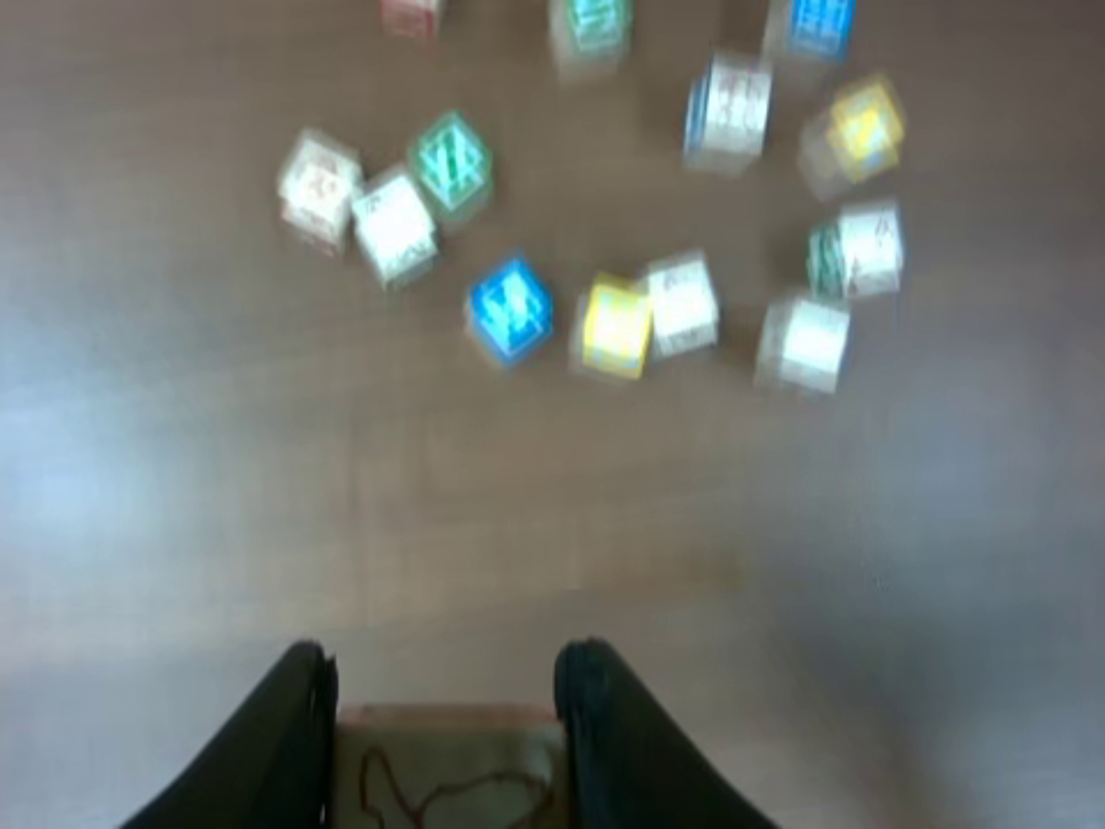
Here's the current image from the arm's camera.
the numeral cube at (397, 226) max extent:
5.0 centimeters.
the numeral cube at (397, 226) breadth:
3.4 centimeters.
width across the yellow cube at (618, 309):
3.1 centimeters.
